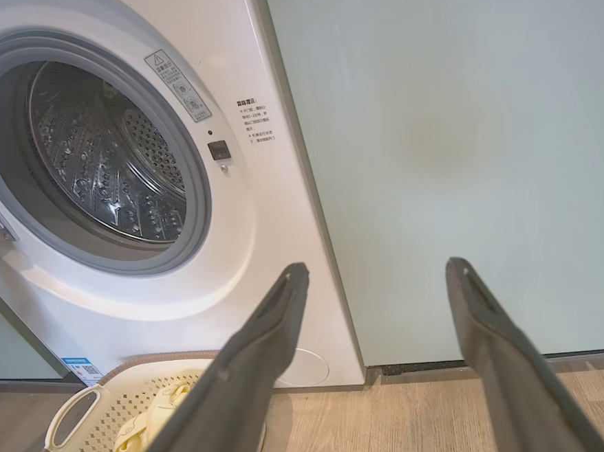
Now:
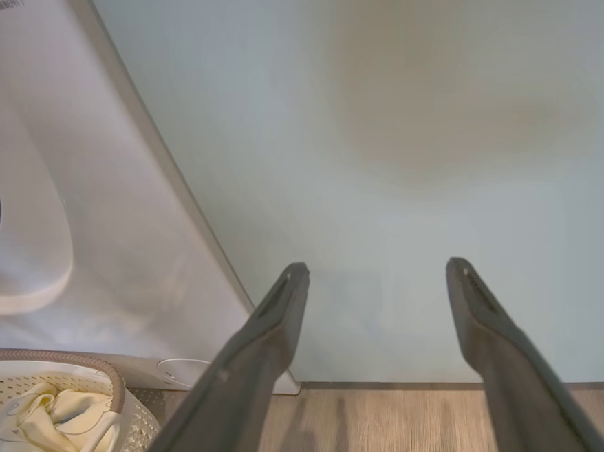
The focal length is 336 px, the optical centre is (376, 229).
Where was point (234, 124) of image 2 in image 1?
[350, 182]
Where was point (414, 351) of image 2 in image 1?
[446, 328]
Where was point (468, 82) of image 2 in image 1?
[451, 155]
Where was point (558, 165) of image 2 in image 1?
[502, 188]
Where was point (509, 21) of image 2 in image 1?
[463, 131]
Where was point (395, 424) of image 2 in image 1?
[440, 405]
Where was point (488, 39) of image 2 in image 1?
[456, 138]
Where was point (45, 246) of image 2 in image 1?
[224, 263]
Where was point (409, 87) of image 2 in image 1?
[426, 160]
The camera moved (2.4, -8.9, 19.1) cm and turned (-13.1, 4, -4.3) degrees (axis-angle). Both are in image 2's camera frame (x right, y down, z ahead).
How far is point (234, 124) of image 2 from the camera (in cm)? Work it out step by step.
In image 1: (350, 182)
Lens distortion: small
Corrected for the turn = (350, 182) rotated by (13.1, -4, 4.3) degrees = (331, 96)
Parallax in x = 331 - 234 = 97 px
Pixels from centre = 331 - 376 = -45 px
Depth = (focal length * move right - pixels from centre * move ahead) / parallax = (336 * 2.4 - (-45) * 19.1) / 97 = (806.4 - (-859.5)) / 97 = 1665.9 / 97 = 17.2 cm
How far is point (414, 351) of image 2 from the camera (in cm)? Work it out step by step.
In image 1: (446, 328)
Lens distortion: small
Corrected for the turn = (446, 328) rotated by (13.1, -4, 4.3) degrees = (415, 252)
Parallax in y = 252 - 351 = -99 px
Pixels from centre = 252 - 229 = 23 px
Depth = (focal length * move down - pixels from centre * move ahead) / parallax = (336 * (-8.9) - 23 * 19.1) / (-99) = (-2990.4 - 439.3) / (-99) = -3429.7 / (-99) = 34.6 cm
